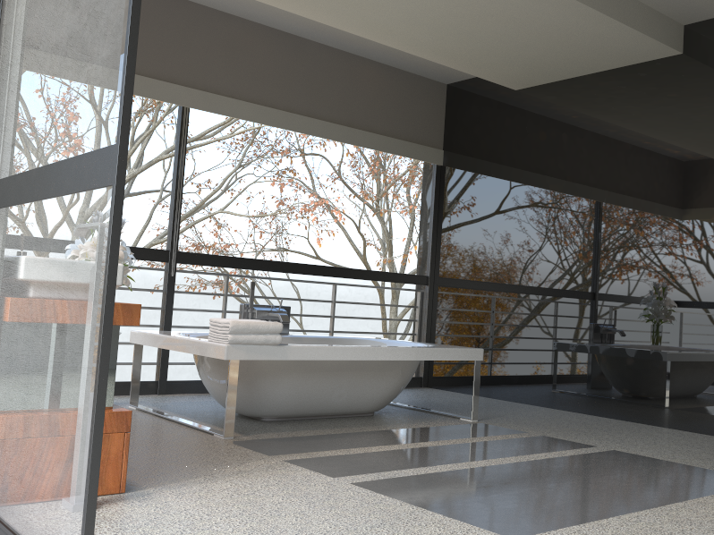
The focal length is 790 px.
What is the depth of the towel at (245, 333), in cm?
445.0
